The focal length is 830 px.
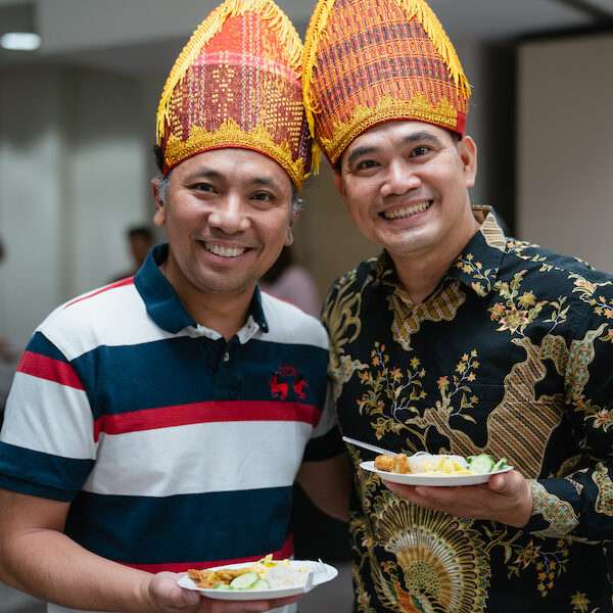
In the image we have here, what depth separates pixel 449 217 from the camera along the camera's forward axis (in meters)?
1.50

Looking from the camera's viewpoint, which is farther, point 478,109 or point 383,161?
point 478,109

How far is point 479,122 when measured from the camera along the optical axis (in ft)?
17.2

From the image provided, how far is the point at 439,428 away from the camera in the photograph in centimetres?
149

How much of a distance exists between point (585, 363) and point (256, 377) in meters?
0.62

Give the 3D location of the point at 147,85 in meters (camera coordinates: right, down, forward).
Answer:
(-1.17, -1.63, 6.14)

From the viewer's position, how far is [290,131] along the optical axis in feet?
5.22

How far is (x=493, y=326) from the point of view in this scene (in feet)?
4.80

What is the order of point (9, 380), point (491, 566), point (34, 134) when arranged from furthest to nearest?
point (34, 134)
point (9, 380)
point (491, 566)

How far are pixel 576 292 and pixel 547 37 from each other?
4199 millimetres

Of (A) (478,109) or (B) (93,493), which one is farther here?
(A) (478,109)

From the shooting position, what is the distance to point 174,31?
195 inches

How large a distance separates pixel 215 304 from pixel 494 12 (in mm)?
3591

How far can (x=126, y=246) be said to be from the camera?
7.60 meters

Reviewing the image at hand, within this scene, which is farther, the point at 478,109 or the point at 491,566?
the point at 478,109

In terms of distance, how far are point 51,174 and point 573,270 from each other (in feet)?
21.9

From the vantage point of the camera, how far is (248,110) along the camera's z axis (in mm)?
1549

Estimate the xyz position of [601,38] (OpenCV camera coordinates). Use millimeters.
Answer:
(1706, -1552, 4812)

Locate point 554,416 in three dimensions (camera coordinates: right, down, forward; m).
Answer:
(0.43, 0.19, 1.43)

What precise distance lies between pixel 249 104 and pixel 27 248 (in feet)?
21.2

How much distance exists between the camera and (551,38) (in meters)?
5.11

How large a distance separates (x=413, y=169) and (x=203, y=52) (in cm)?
47

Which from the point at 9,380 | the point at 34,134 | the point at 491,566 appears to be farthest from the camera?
the point at 34,134
